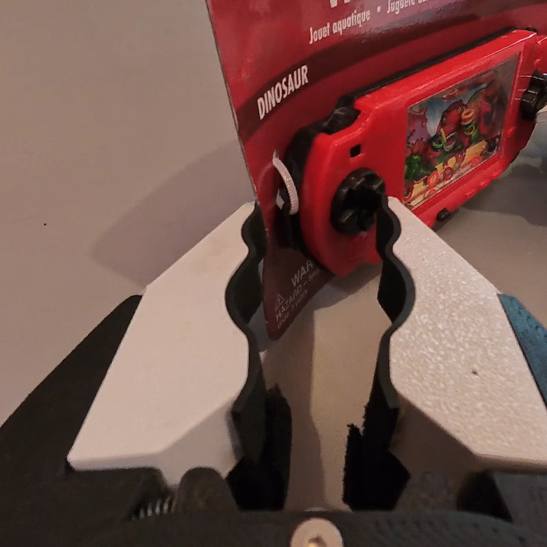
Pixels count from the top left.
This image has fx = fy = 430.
The point at (57, 20) sits 21.6 centimetres from the camera.
The distance from the camera to the point at (278, 297) is 15.8 centimetres.
The point at (119, 453) lies at roughly 6.8 centimetres from the camera.
Along the camera's viewing axis, the point at (485, 304) is 8.6 centimetres out.
The camera's distance to the point at (67, 40) is greater than its distance to the point at (377, 138) by 8.0 centimetres.
The z-distance from the camera to the point at (446, 349) is 7.7 centimetres.
